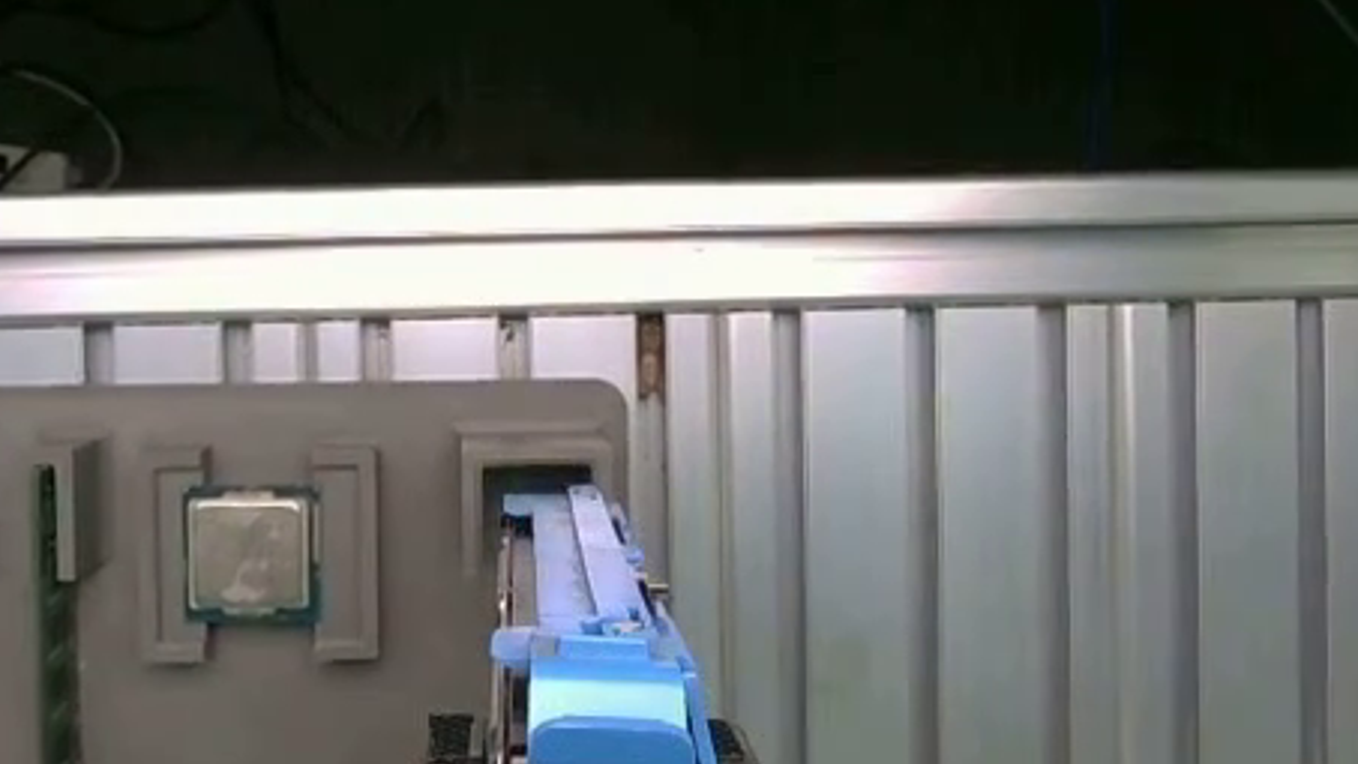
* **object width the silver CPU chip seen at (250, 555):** 3.4 centimeters.
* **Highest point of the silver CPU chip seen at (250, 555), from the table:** 2.2 centimeters.
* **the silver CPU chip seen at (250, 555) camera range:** 32.2 centimeters.
